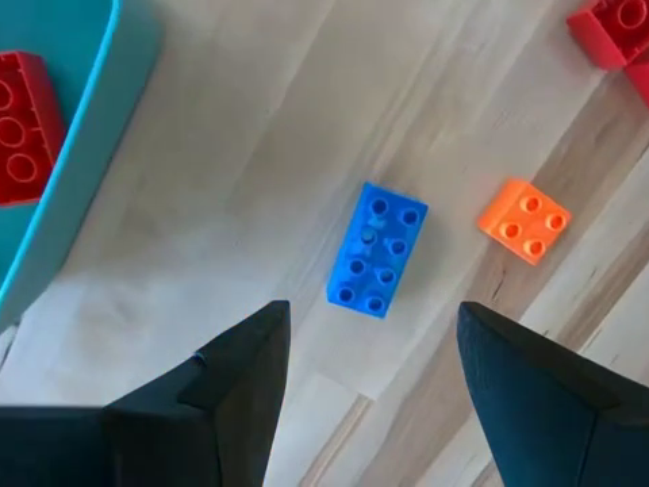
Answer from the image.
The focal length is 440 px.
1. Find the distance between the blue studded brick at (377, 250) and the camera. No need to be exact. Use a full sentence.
Looking through the camera, the blue studded brick at (377, 250) is about 0.22m away.
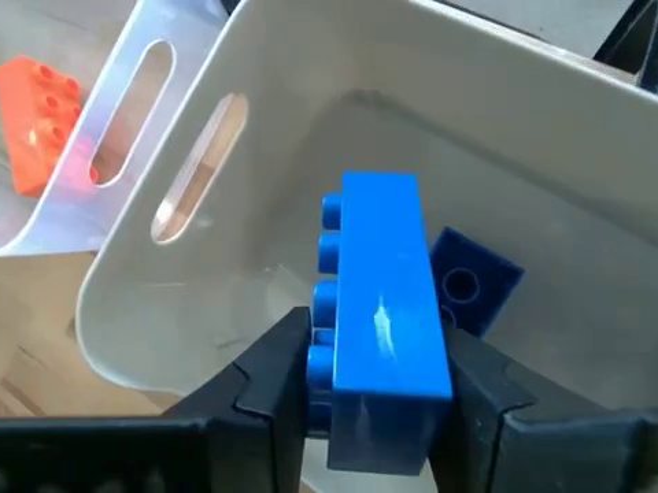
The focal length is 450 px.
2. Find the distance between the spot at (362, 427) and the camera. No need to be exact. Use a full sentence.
Looking through the camera, the spot at (362, 427) is about 0.08m away.
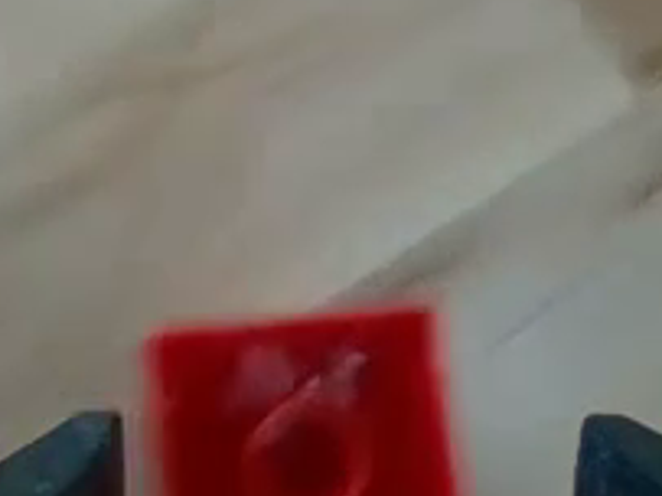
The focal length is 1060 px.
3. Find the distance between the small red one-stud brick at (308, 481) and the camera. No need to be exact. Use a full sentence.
Looking through the camera, the small red one-stud brick at (308, 481) is about 0.11m away.
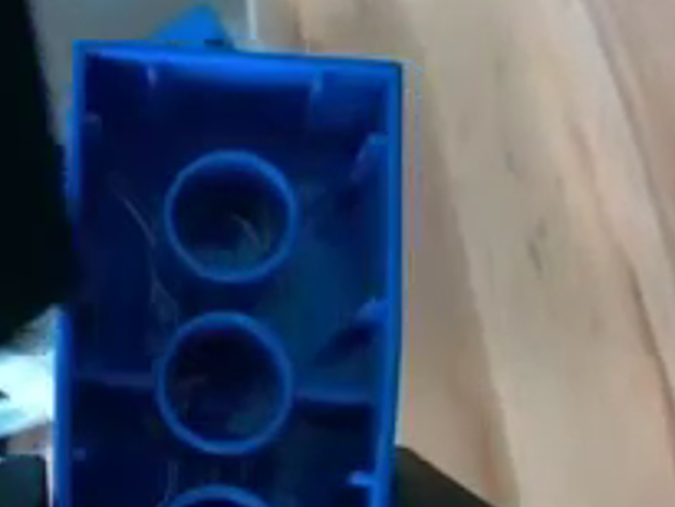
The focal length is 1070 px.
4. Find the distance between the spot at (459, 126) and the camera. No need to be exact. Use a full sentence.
Looking through the camera, the spot at (459, 126) is about 0.40m away.
